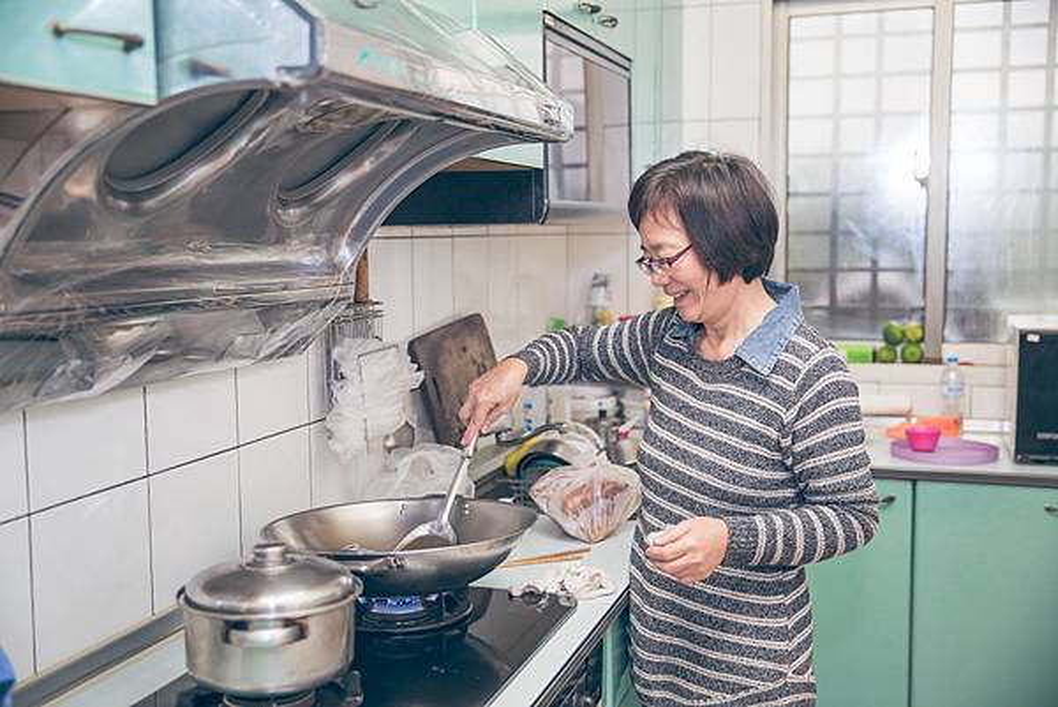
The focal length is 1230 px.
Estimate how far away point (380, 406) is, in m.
2.15
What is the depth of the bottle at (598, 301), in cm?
354.3
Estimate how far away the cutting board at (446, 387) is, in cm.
256.6
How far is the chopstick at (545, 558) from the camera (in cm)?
219.5
